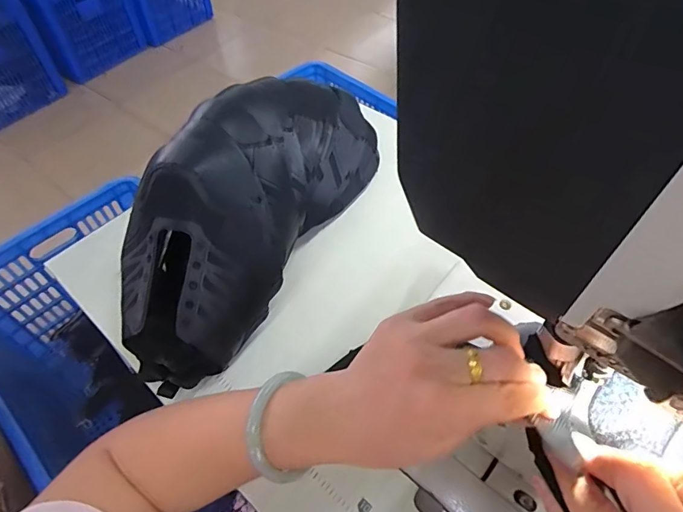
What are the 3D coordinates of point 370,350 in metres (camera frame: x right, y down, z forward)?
(0.016, 0.055, 0.256)

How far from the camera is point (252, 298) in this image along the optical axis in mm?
447

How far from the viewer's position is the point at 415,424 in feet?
0.719

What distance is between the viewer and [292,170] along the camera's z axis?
1.583ft

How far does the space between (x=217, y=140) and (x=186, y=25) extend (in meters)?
2.528

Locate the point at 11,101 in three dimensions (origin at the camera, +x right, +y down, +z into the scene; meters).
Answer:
(-1.504, -0.701, 1.935)

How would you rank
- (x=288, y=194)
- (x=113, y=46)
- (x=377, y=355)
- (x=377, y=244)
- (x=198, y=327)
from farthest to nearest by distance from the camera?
(x=113, y=46)
(x=377, y=244)
(x=288, y=194)
(x=198, y=327)
(x=377, y=355)

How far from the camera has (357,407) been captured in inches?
9.55

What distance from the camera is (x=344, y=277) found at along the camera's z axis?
0.598 m

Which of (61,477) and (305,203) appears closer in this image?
(61,477)

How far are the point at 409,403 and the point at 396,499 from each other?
229mm

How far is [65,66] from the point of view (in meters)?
2.075

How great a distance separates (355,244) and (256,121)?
0.698 ft

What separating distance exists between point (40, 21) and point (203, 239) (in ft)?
7.276

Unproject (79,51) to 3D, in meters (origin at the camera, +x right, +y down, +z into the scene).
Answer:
(-1.290, -1.007, 2.106)

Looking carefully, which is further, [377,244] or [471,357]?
[377,244]

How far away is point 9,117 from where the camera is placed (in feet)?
6.744

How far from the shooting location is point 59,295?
0.926m

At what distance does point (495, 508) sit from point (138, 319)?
36.9 cm

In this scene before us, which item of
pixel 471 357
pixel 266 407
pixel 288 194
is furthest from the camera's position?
pixel 288 194

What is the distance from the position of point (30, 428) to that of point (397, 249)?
75.4 centimetres

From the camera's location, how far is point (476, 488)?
39.2 centimetres

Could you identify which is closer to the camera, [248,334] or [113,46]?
[248,334]
